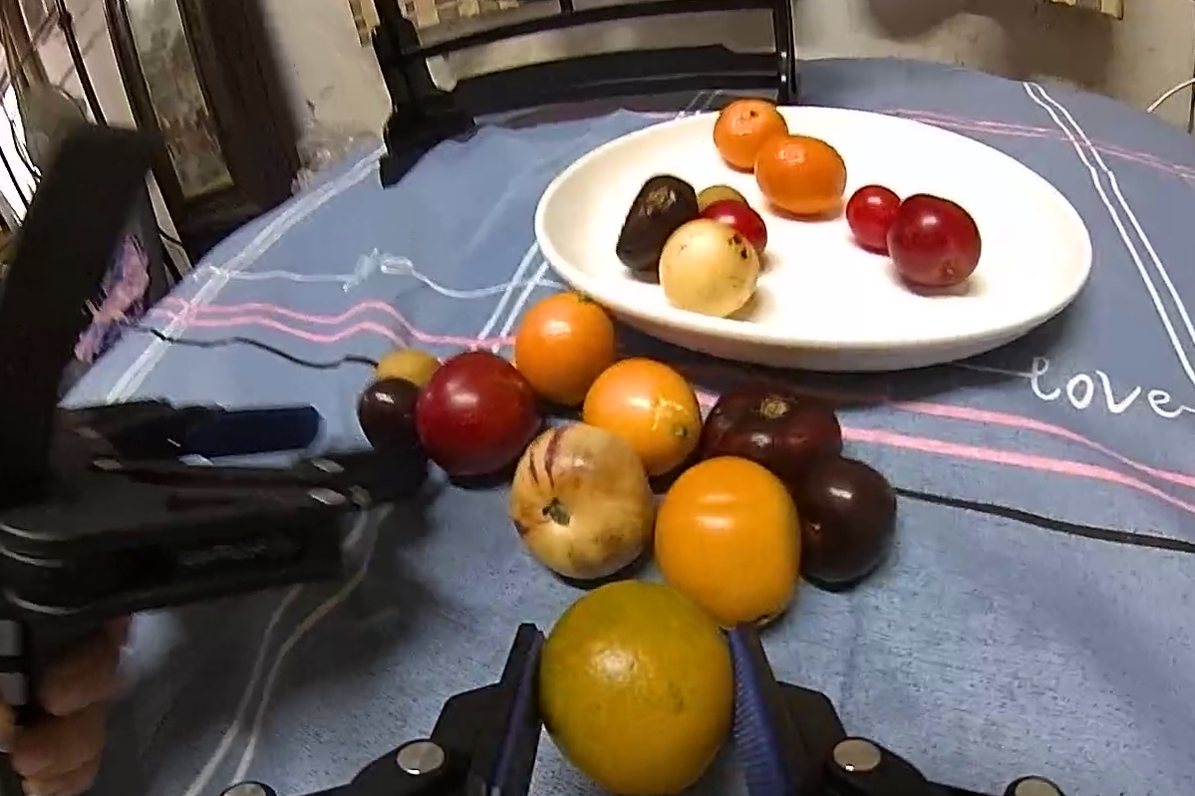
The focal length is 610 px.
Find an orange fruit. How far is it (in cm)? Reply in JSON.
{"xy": [729, 521], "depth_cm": 13.8}
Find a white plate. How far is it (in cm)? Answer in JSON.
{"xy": [828, 305], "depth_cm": 22.6}
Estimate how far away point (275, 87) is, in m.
1.118
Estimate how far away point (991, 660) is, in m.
0.131
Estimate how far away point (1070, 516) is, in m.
0.147
